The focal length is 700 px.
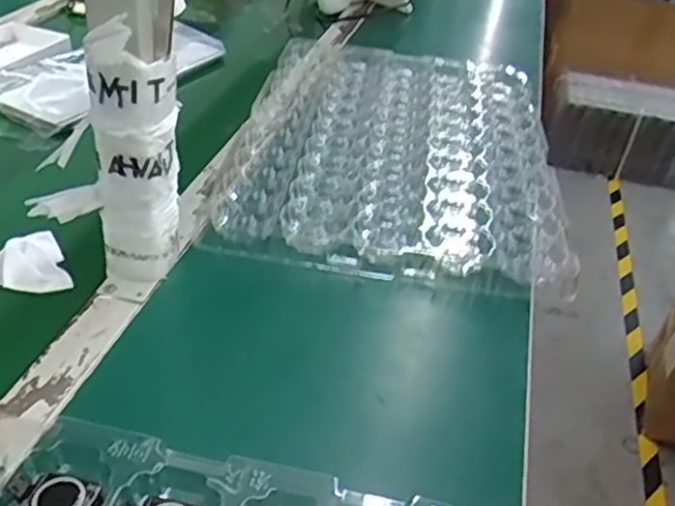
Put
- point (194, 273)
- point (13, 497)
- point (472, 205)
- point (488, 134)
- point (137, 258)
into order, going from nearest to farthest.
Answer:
1. point (13, 497)
2. point (137, 258)
3. point (194, 273)
4. point (472, 205)
5. point (488, 134)

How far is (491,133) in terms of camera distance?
0.841 m

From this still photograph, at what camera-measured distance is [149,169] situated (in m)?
0.508

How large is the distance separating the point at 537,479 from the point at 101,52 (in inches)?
47.67

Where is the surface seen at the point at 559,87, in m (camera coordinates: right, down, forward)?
(0.788, -0.589, 2.489)

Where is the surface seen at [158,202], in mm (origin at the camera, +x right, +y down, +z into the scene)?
(-136, -38, 531)

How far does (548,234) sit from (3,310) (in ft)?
1.632

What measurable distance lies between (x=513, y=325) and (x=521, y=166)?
27.0 centimetres

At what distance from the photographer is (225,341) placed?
0.623 metres

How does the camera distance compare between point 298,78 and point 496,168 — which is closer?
point 496,168

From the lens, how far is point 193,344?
626 millimetres

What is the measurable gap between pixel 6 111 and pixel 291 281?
41.1 centimetres

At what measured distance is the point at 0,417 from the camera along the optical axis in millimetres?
445

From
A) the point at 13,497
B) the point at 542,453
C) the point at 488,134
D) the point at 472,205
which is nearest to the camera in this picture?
the point at 13,497

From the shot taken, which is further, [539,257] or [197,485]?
[539,257]

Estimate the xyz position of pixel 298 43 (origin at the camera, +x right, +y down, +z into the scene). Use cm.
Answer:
(-5.4, -28.8, 96.3)

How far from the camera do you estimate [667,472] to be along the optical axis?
146.0 cm

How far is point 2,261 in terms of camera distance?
56.8 cm

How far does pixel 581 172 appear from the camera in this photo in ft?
8.817

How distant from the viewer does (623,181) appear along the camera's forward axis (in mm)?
2721

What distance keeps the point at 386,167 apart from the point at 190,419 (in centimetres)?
32.7

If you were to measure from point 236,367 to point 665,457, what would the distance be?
120.2cm

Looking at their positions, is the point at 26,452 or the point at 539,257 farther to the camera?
the point at 539,257
